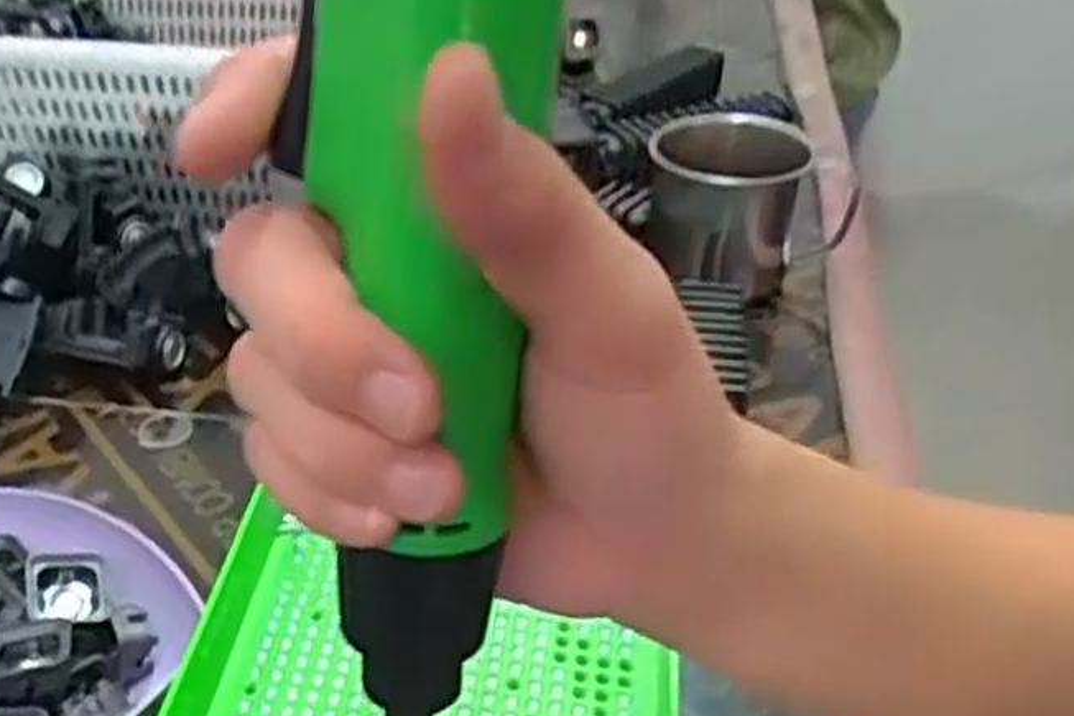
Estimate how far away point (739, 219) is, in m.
0.54
